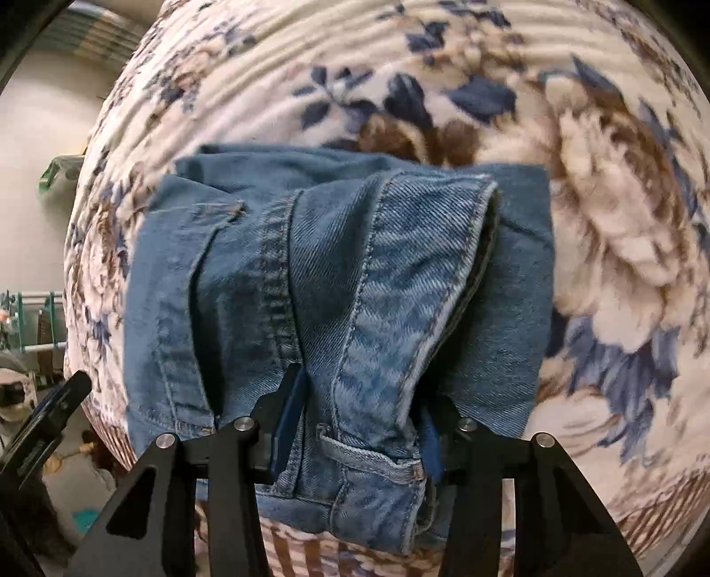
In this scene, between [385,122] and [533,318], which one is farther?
[385,122]

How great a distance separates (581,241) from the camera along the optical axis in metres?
0.106

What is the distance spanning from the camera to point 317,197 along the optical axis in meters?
0.100

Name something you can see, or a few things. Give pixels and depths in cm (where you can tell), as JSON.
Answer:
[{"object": "folded blue denim pants", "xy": [337, 275], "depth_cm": 9.6}, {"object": "floral blanket", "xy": [621, 213]}]

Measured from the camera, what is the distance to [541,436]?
63 millimetres

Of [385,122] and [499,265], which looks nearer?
[499,265]

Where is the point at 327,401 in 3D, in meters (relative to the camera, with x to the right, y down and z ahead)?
(-0.010, 0.040, 0.106)

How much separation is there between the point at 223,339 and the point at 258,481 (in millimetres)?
72

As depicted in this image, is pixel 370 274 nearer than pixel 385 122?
Yes

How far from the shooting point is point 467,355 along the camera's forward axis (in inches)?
3.87

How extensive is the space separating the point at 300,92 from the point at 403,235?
0.164 meters

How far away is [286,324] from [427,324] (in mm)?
57

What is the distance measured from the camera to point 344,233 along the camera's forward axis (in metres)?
0.091

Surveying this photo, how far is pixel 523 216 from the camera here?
98 millimetres

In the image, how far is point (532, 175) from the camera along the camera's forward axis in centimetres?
10.2

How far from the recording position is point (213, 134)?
0.182 meters

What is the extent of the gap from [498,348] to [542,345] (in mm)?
22

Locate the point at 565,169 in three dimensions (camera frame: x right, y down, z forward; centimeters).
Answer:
(12.2, -7.5, 10.6)
